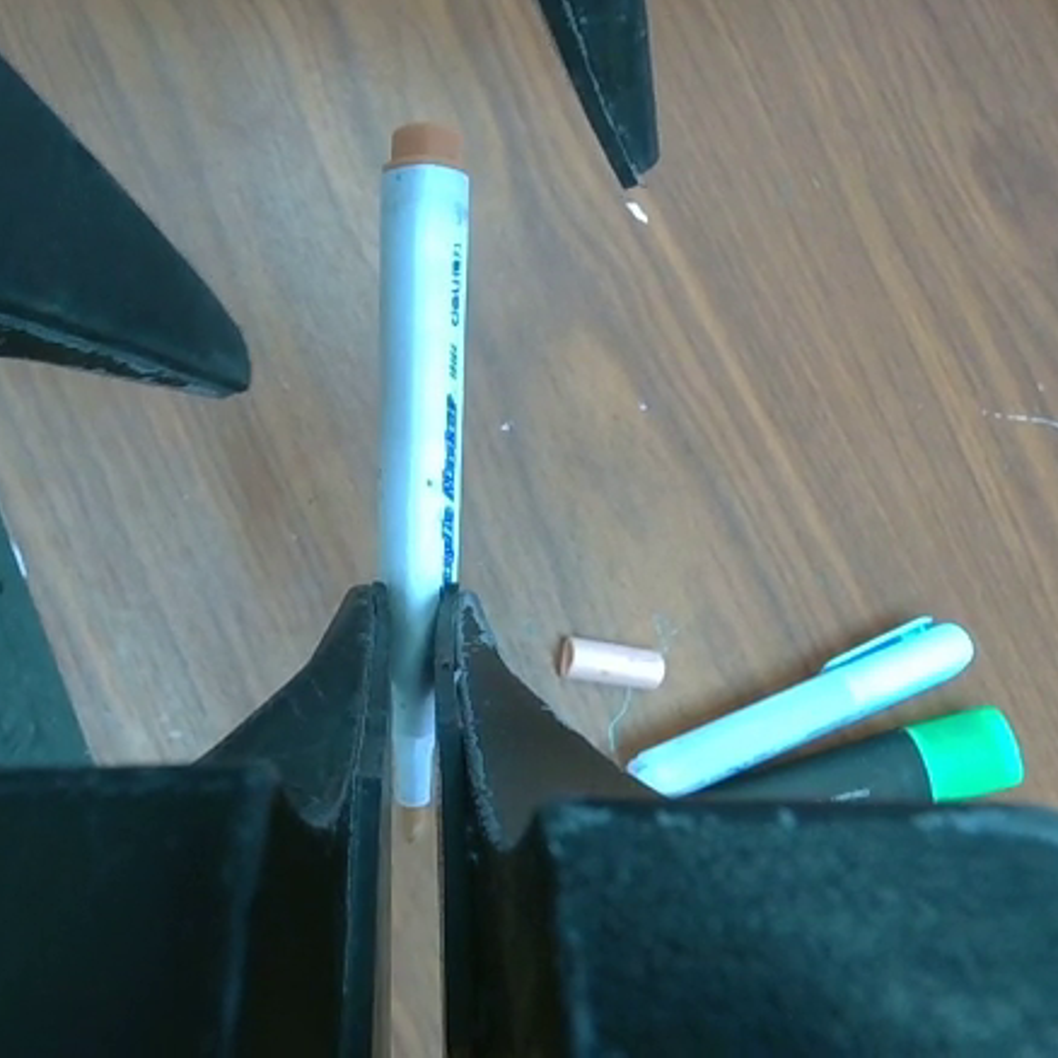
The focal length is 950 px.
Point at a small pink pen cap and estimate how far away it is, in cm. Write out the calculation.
Pixel: (612, 663)
Edges: (559, 656), (664, 672)
Size in pixels = sqrt((664 - 559)**2 + (672 - 656)**2) = 106 px
Real size ~ 3.3 cm
Distance from the camera = focal length * real size / size in pixels = 950 * 3.3 / 106 = 29.6 cm
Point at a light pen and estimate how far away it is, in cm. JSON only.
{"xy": [805, 708], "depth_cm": 29.1}
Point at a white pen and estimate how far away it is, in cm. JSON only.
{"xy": [426, 382], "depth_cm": 14.0}
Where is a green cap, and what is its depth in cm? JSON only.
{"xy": [972, 754], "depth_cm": 29.7}
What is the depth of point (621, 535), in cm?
30.9
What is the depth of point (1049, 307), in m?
0.338
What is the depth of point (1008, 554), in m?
0.325
